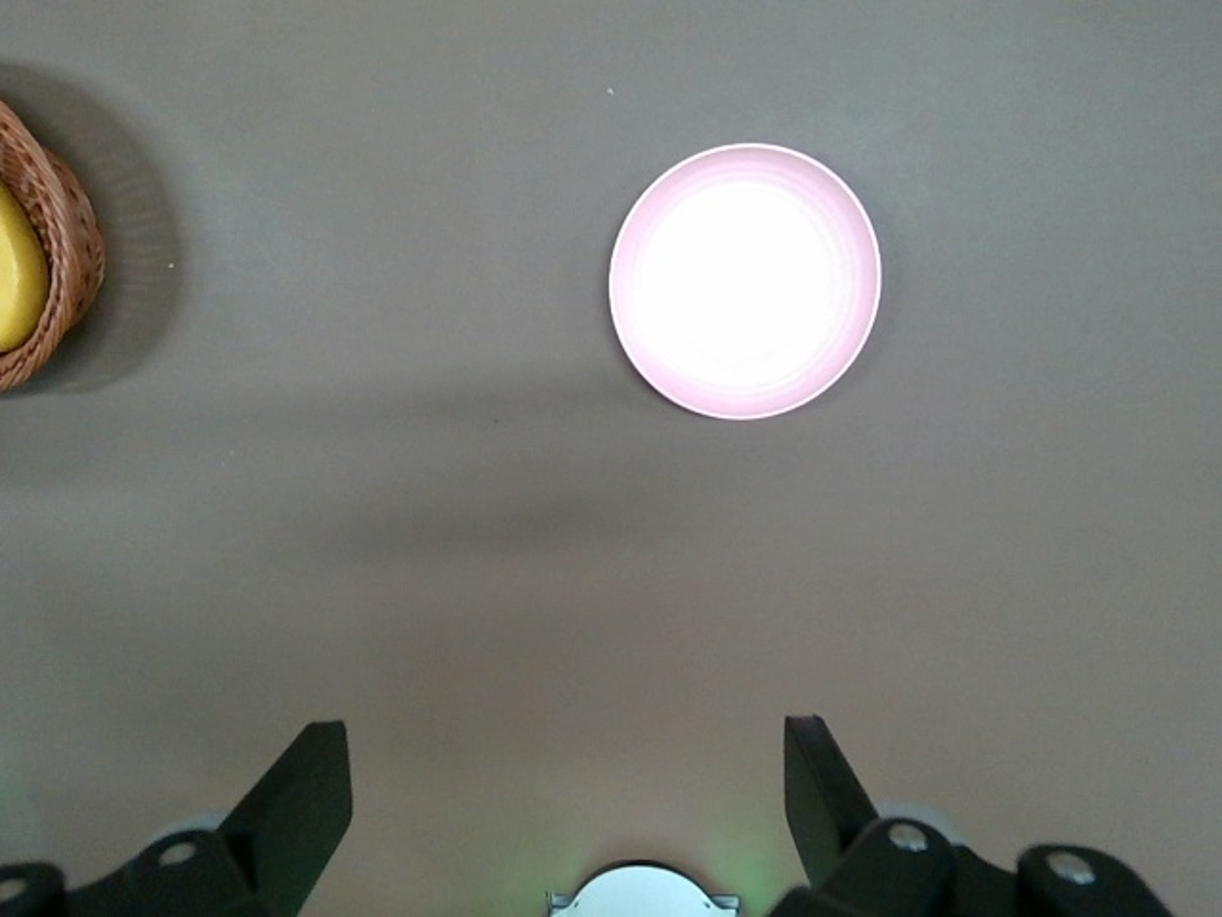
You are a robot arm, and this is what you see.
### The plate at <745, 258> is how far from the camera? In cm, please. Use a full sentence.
The range from the camera to the plate at <745, 258> is 54.8 centimetres.

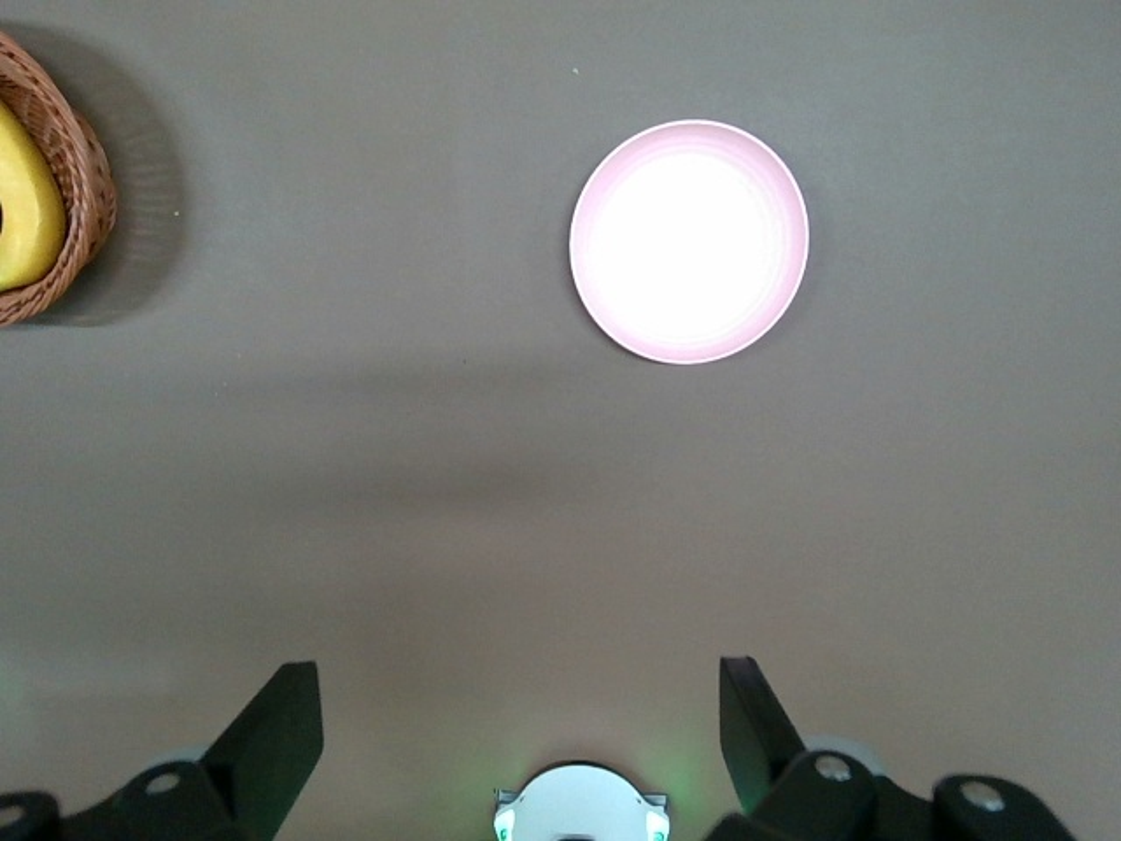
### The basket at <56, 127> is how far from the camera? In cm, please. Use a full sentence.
The range from the camera to the basket at <56, 127> is 53.1 centimetres.

